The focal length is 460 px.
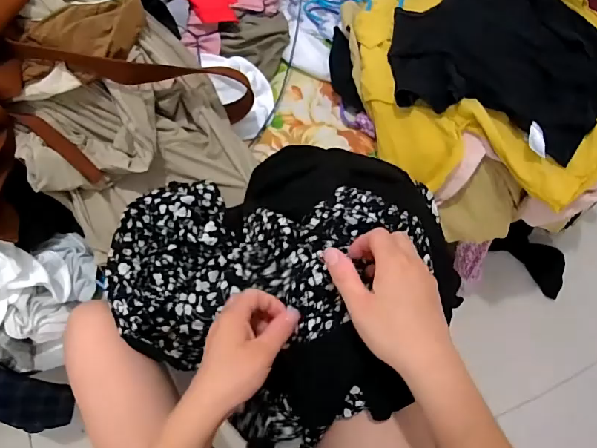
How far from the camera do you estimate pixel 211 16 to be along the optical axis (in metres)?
0.632

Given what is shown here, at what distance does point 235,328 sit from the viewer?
380mm

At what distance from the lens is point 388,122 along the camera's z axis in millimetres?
589

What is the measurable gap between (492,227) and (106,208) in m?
0.559

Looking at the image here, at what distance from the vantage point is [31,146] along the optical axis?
470mm

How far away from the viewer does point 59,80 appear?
0.477m

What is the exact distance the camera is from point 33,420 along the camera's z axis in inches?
25.72

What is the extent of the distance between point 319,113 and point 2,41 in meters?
0.456

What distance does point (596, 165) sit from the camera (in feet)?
1.771

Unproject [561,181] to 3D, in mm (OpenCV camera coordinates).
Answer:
(360, -64, 546)

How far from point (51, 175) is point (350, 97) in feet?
1.404

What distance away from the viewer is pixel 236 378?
0.352m

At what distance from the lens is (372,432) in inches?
16.68

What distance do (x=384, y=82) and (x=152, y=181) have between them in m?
0.345

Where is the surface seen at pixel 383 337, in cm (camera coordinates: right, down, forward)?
(6.5, 8.3, 33.1)

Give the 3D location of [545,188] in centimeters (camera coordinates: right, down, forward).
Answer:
(33.3, -5.4, 54.8)
